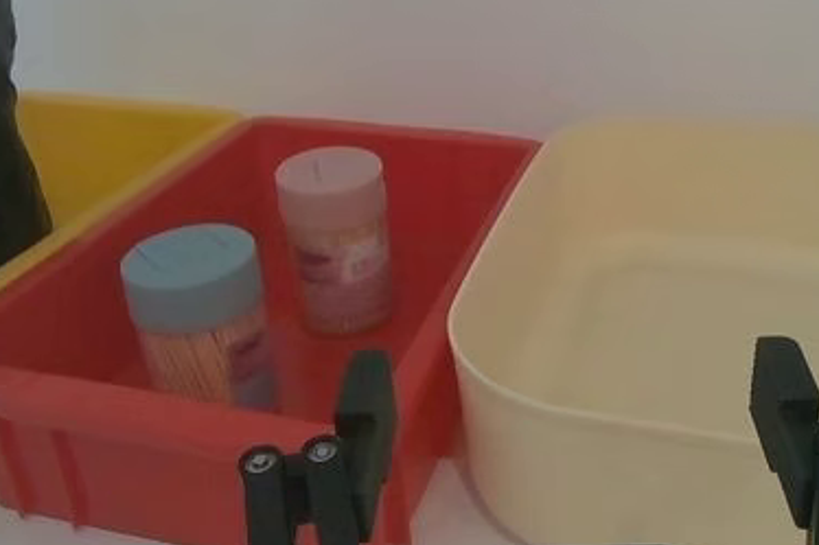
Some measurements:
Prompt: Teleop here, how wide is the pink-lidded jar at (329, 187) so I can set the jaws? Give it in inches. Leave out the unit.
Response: 1.7

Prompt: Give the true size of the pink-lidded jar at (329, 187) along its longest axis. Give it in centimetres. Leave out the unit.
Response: 8.9

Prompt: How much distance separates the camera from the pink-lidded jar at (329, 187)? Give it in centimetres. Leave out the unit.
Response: 38.5

